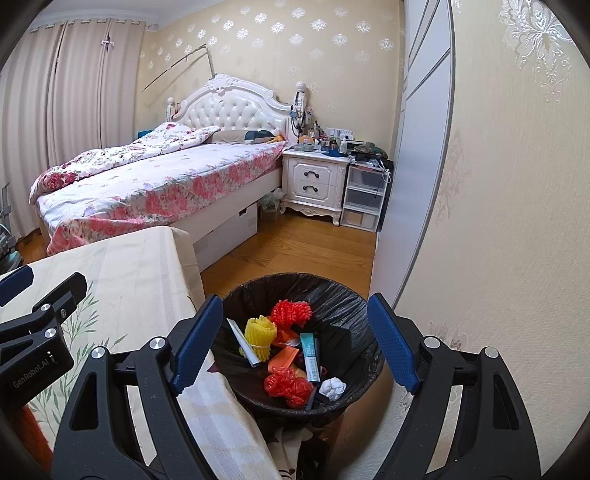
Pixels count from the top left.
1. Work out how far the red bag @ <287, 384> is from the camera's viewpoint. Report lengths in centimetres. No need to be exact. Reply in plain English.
The red bag @ <287, 384> appears at a camera distance of 29 centimetres.
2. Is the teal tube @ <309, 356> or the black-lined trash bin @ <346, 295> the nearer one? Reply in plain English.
Measured from the camera, the closer of the teal tube @ <309, 356> and the black-lined trash bin @ <346, 295> is the teal tube.
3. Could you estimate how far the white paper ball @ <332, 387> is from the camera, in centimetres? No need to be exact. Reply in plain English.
The estimated depth of the white paper ball @ <332, 387> from the camera is 31 centimetres.
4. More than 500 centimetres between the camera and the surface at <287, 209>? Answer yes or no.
no
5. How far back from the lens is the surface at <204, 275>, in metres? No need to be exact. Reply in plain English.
The surface at <204, 275> has a depth from the camera of 1.25 metres.
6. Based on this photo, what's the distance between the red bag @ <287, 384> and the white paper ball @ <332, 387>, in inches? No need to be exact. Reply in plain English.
As the crow flies, the red bag @ <287, 384> to the white paper ball @ <332, 387> is 3 inches.
